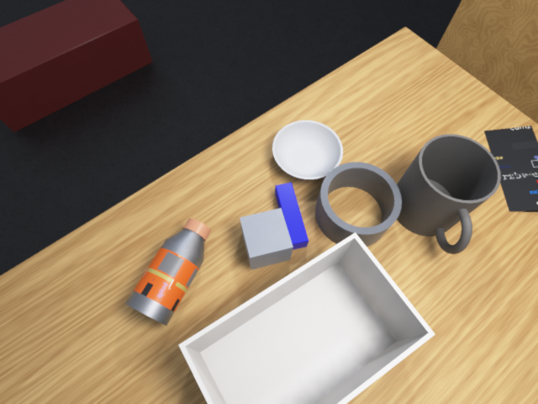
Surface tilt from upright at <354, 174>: 0°
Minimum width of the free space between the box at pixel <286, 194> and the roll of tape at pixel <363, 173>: 2.1 centimetres
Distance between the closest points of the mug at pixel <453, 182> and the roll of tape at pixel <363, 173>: 0.6 centimetres
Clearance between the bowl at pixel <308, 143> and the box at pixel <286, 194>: 0.8 centimetres
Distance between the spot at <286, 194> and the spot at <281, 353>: 18.0 centimetres
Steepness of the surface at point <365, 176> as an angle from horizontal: 90°
